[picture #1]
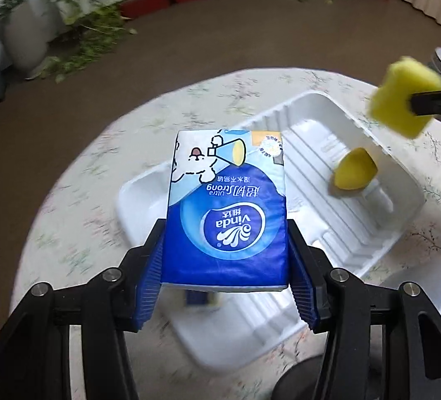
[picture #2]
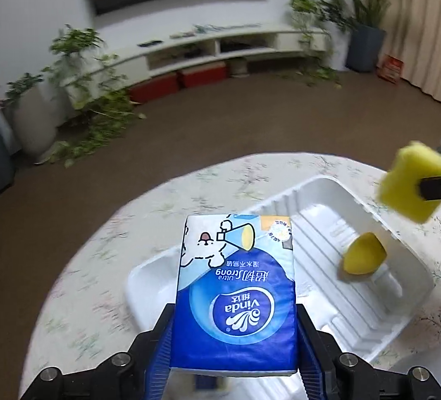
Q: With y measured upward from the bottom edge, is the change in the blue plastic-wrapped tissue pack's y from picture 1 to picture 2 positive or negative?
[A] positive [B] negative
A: [B]
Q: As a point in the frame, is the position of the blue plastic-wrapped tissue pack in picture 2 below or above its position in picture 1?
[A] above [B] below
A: [B]
